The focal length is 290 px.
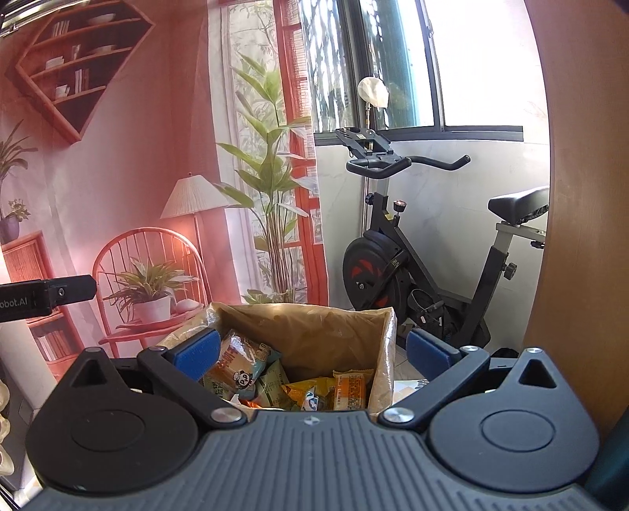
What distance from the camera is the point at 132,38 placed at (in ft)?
1.958

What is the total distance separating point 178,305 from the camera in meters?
0.945

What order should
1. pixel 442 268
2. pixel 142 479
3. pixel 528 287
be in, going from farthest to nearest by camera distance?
pixel 442 268
pixel 528 287
pixel 142 479

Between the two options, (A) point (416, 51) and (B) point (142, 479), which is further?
(A) point (416, 51)

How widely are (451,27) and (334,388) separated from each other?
1333mm

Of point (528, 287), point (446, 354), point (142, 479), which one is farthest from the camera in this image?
point (528, 287)

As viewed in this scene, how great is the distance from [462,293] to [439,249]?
9.33 inches

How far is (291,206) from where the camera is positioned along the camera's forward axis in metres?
1.079

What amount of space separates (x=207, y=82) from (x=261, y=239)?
59.4cm

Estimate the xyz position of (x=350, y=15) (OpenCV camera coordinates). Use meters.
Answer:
(0.233, -1.461, 1.295)

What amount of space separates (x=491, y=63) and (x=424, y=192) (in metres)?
0.693

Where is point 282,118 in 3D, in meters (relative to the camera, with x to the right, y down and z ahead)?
(-0.107, -0.505, 0.964)

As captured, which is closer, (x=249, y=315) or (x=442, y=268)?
(x=249, y=315)

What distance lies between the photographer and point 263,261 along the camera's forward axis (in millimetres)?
1080

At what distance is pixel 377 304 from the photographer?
4.407 ft

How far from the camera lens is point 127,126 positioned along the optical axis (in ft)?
2.286

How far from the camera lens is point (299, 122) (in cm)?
100.1

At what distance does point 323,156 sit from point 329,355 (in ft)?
3.983

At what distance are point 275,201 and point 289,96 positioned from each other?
0.398 m

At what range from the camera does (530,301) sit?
3.029 ft

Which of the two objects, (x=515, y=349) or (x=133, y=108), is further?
(x=515, y=349)

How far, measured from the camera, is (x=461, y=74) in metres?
0.901

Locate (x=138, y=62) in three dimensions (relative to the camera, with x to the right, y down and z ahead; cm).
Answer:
(-54.0, -61.7, 64.3)
